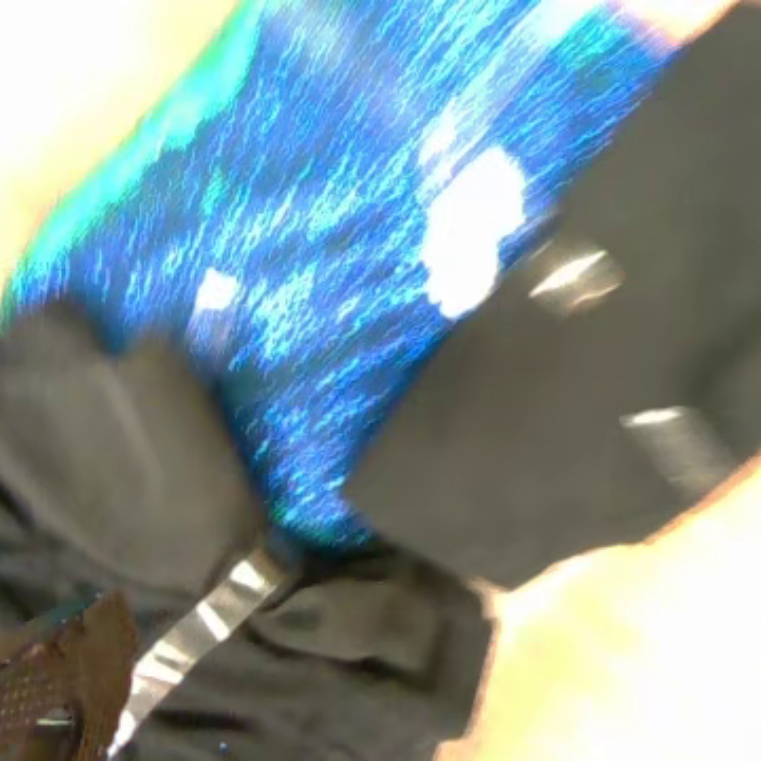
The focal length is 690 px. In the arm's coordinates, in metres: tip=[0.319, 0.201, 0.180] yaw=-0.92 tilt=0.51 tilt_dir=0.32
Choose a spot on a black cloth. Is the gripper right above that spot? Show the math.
Black cloth: at (506, 478)
Where the gripper would land: (384, 514)
Error right in the picture: about 0.036 m
Error up in the picture: about 0.011 m
Picture right, in the arm's axes = (cos(yaw), sin(yaw)) = (cos(-0.92), sin(-0.92)) = (0.606, -0.796)
Picture up, in the arm's axes = (-sin(yaw), cos(yaw)) = (0.796, 0.606)
Move = error right * picture right + error up * picture up = 0.036 * (0.606, -0.796) + 0.011 * (0.796, 0.606) = (0.031, -0.022) m
Target = tip + move = (0.319, 0.201) + (0.031, -0.022) = (0.350, 0.179) m
Length of the move = sqrt(0.031^2 + (-0.022)^2) = 0.038 m
Lined up (within 0.02 m)? 0.038 >= 0.02, so no
